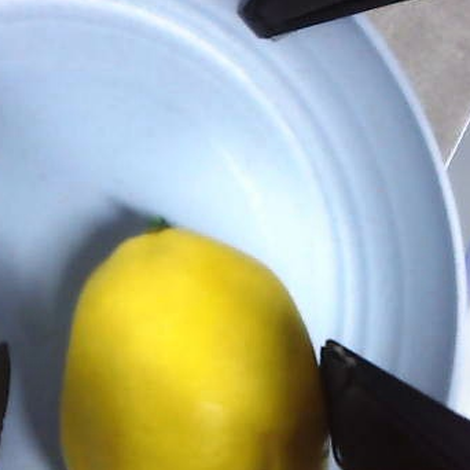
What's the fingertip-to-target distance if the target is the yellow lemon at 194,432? The yellow lemon at 194,432 sits 25 mm from the gripper's fingertips.
